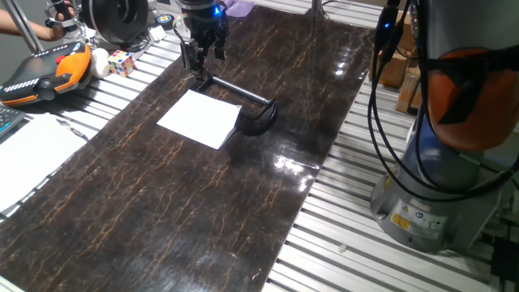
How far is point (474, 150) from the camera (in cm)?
48.5
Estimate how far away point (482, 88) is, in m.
0.451
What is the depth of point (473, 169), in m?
0.511
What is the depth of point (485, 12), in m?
0.424
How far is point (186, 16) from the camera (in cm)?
70.3
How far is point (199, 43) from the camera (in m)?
0.737
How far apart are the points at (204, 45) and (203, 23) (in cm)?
5.3
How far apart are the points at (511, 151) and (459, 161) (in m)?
0.061
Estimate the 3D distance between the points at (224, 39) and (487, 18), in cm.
52.1
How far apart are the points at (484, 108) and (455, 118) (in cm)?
3.5
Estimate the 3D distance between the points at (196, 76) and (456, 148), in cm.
50.8
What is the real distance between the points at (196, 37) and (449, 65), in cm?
45.6
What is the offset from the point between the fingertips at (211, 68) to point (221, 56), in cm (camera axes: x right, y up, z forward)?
2.1, 3.1, 1.9
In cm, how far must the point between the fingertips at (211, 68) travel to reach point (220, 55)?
4.2
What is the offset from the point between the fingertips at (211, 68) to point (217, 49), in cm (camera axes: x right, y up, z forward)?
1.3, 4.4, 1.0
